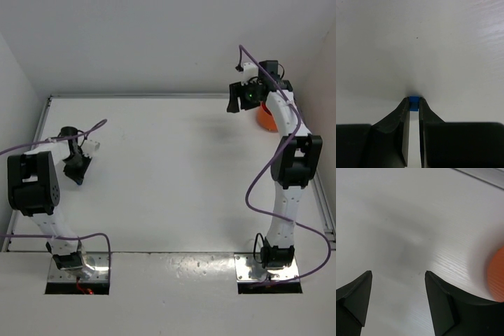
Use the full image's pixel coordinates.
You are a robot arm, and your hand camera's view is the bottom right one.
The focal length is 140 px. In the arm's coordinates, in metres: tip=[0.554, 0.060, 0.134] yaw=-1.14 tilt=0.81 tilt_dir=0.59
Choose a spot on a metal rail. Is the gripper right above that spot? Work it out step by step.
Metal rail: at (485, 175)
Spot straight below the gripper: (410, 259)
Gap right in the image ≈ 0.147 m
Gap up in the image ≈ 0.166 m
Image right, in the arm's axes = (cos(yaw), sin(yaw)) = (cos(-1.14), sin(-1.14)) = (0.418, -0.909)
Image up, in the arm's axes = (-sin(yaw), cos(yaw)) = (0.909, 0.418)
Move = gap right · image right + gap up · image up = 0.147 · (0.418, -0.909) + 0.166 · (0.909, 0.418) = (0.212, -0.064) m
New position = tip + move = (0.554, 0.060) + (0.212, -0.064) = (0.766, -0.004) m
Distance to move = √(0.212² + (-0.064)²) = 0.221 m
Lined up (within 0.02 m)? 0.221 ≥ 0.02, so no
